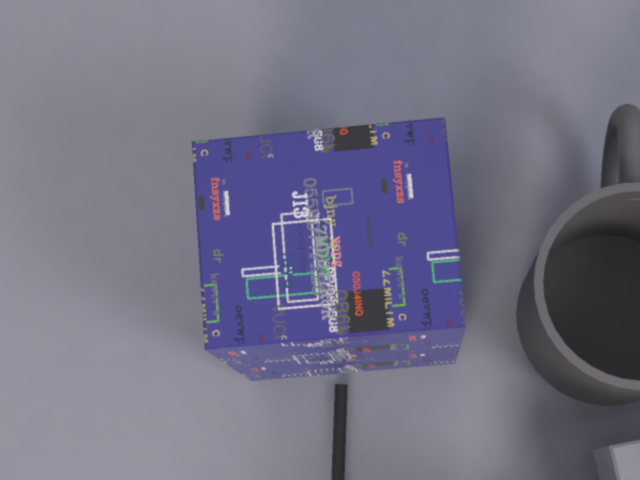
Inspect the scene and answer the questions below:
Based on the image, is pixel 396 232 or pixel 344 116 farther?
pixel 344 116

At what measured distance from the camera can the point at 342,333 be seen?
1.338 ft

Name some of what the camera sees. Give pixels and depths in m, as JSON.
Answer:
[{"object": "mug", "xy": [591, 283], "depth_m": 0.520}]

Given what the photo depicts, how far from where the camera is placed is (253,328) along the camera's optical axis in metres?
0.410

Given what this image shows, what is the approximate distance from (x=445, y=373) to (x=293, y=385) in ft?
0.195

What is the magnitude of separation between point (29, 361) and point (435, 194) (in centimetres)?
20.4

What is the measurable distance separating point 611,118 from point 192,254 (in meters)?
0.173

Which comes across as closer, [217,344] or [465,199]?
[217,344]

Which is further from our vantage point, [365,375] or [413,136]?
[365,375]

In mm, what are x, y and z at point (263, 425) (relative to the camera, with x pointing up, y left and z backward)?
(-72, 22, -523)

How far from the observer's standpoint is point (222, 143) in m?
0.421

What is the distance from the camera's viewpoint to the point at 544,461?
513 millimetres

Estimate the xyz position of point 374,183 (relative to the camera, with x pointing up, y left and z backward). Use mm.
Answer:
(18, -17, -416)

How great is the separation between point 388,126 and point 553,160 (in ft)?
0.446

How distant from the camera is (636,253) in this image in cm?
52.1

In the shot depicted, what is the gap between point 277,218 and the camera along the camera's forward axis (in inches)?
16.37

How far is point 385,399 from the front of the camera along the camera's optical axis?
521 mm

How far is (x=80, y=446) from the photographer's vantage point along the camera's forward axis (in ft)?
1.728
